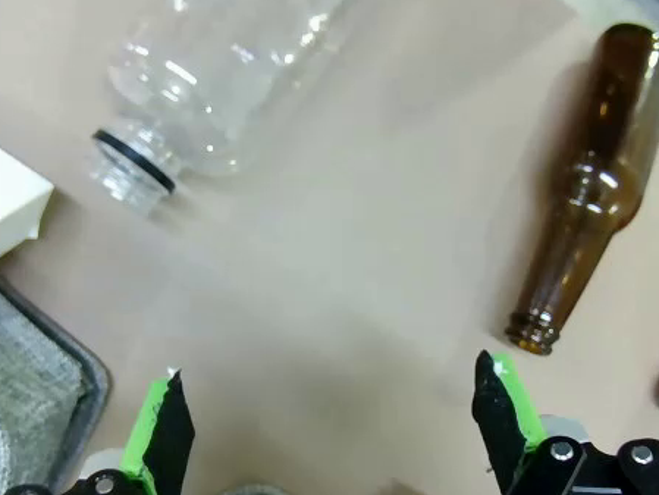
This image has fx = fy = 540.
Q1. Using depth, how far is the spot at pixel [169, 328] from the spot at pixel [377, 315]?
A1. The spot at pixel [169, 328] and the spot at pixel [377, 315] are 9.8 cm apart.

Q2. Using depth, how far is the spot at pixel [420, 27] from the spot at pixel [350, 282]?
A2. The spot at pixel [420, 27] and the spot at pixel [350, 282] are 14.5 cm apart.

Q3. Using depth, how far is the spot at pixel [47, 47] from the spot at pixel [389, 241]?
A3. The spot at pixel [47, 47] and the spot at pixel [389, 241] are 22.1 cm apart.

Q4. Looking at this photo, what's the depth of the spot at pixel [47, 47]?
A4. The depth of the spot at pixel [47, 47] is 26.4 cm.

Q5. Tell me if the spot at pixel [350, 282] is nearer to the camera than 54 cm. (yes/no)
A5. Yes.

